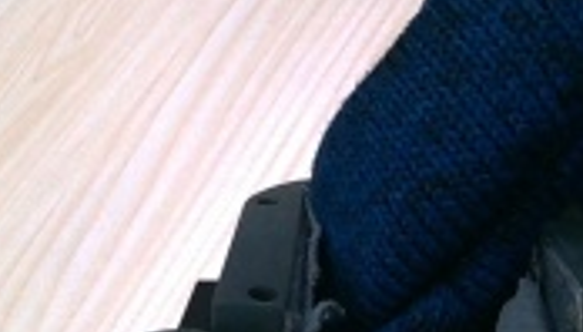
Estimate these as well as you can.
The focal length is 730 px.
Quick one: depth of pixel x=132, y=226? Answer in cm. Seen from the camera, pixel x=132, y=226 lies at a depth of 26.0 centimetres.
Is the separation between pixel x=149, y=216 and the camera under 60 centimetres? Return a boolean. true
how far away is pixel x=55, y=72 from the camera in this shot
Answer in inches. The distance from the camera to pixel x=55, y=72 is 12.6 inches.
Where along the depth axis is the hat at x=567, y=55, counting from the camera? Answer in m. The hat at x=567, y=55 lies at roughly 0.081 metres from the camera.
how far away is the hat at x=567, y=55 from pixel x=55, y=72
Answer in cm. Pixel x=55, y=72 and the hat at x=567, y=55 are 27.4 centimetres apart.
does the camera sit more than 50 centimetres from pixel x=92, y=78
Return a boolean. false
